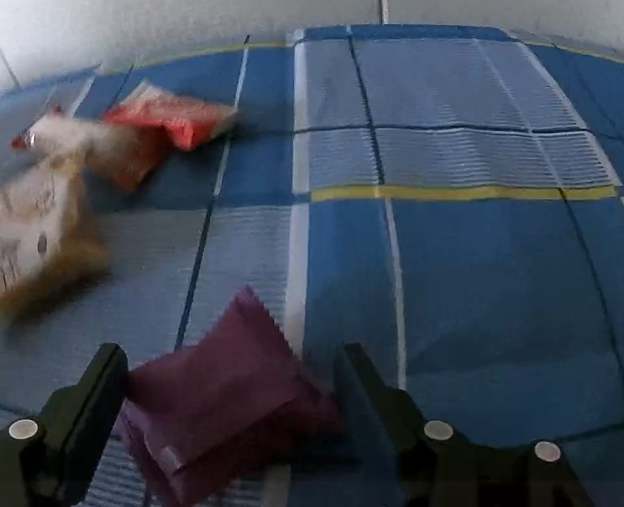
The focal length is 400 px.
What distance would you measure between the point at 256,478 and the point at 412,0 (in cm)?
37.0

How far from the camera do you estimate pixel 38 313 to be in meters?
0.148

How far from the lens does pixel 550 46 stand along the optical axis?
253 mm

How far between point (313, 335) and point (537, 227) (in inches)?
4.34

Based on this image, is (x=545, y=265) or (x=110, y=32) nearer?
(x=545, y=265)

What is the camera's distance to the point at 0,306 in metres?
0.140

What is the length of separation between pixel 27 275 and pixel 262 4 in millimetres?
295

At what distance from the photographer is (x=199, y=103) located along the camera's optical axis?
21.0 cm

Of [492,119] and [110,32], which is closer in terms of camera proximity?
[492,119]

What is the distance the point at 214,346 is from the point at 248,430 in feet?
0.086

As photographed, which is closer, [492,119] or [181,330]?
[181,330]

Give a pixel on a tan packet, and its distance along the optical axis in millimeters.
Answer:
(39, 229), 144 millimeters

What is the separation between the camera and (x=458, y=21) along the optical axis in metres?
0.317

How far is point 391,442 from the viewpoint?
0.244 feet

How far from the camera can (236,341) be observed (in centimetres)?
11.0

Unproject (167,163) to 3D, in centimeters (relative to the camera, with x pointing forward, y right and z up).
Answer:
(20.0, -7.6, 4.8)

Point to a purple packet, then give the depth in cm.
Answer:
[225, 406], 9.7 cm

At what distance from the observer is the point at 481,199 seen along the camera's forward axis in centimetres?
17.1

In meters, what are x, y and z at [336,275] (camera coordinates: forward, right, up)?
(0.152, 0.009, -0.008)
